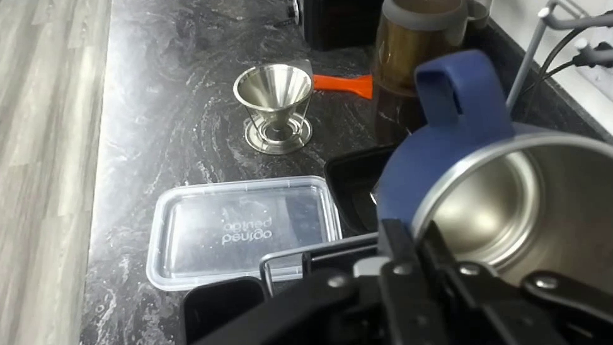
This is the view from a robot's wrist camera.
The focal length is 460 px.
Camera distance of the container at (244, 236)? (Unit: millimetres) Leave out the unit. 546
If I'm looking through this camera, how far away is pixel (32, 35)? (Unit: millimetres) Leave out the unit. 2738
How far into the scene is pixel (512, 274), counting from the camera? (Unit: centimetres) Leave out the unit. 21
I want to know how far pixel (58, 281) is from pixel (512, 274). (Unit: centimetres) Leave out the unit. 167
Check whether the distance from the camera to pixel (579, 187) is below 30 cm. Yes.
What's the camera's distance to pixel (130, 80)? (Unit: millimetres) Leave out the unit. 795
